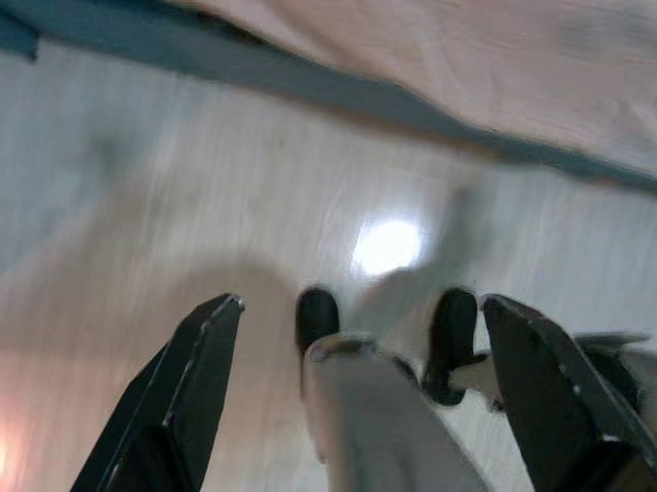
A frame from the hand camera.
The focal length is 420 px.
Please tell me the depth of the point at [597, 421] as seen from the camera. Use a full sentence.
Relative to the camera, the point at [597, 421] sits at a depth of 6.8cm.

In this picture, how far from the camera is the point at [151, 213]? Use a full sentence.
From the viewpoint of this photo, the point at [151, 213] is 61.8cm away.

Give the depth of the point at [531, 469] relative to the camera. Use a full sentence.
The depth of the point at [531, 469] is 8.3cm.

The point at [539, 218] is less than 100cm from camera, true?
Yes

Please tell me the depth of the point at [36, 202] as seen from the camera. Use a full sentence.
Looking through the camera, the point at [36, 202] is about 60.2cm away.

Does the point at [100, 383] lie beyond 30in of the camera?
No

